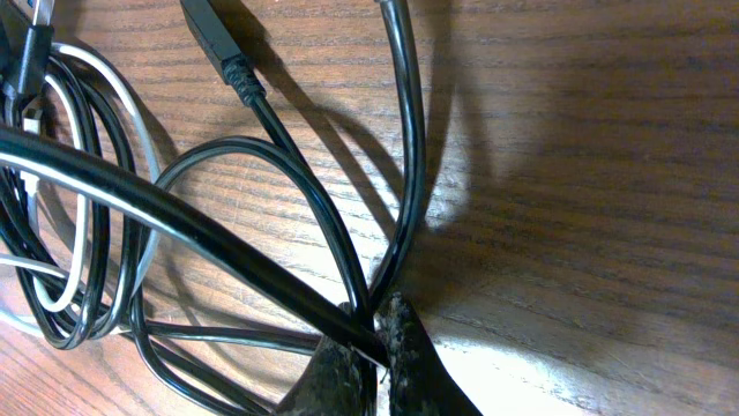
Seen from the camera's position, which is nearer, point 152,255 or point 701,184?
point 701,184

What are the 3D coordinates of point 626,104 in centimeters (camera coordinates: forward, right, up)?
(6.6, 4.6, 1.8)

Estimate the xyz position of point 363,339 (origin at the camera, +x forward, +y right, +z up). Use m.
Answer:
(0.077, -0.001, -0.027)

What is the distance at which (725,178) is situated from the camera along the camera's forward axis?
6.3cm

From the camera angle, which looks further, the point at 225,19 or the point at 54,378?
the point at 54,378

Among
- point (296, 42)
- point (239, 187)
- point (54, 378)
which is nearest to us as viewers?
point (296, 42)

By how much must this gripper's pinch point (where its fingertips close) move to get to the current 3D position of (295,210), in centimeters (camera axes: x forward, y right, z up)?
(1.0, -2.0, 3.4)

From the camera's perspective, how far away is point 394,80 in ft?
0.273

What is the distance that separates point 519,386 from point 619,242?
0.042m

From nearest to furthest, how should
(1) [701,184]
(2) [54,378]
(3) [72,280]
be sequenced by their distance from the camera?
(1) [701,184], (3) [72,280], (2) [54,378]

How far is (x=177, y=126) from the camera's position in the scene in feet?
0.383

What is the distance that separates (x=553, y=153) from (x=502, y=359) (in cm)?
5.0

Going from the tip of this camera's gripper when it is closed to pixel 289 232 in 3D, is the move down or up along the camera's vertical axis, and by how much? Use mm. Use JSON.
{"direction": "up", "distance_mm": 27}

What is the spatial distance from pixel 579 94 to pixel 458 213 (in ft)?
0.108

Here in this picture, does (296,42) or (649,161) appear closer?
(649,161)

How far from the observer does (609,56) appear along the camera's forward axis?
2.58 inches

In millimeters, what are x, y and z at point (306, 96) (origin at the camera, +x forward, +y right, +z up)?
(94, -15, 28)

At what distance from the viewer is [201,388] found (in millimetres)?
143

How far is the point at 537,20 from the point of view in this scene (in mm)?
69

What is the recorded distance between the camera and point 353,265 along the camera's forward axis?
8.6 cm

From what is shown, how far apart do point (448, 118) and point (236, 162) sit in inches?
2.51

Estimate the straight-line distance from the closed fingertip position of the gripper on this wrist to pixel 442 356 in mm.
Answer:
20

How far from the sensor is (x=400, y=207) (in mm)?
91

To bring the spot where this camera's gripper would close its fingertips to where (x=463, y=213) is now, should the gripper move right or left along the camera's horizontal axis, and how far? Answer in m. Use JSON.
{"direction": "right", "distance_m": 0.022}

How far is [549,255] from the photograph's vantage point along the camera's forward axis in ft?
0.258

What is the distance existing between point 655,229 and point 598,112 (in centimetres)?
2.4

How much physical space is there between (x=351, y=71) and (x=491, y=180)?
0.133 feet
